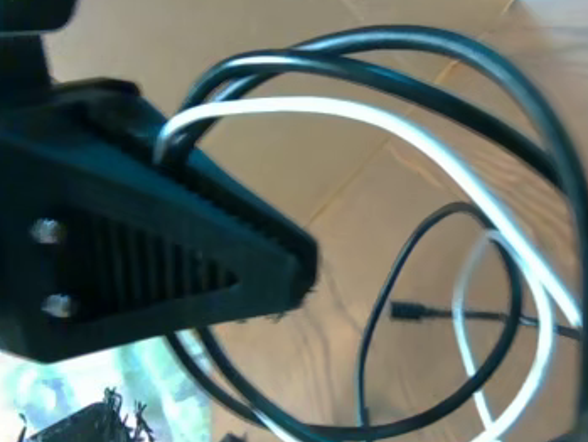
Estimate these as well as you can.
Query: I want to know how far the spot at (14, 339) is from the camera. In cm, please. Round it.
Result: 16cm
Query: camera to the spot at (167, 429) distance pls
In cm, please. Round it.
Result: 106cm
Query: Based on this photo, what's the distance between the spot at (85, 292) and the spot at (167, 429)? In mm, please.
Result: 995mm
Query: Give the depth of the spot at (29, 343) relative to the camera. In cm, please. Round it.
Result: 15cm
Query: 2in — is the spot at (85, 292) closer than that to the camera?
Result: no
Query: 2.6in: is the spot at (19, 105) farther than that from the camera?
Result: yes
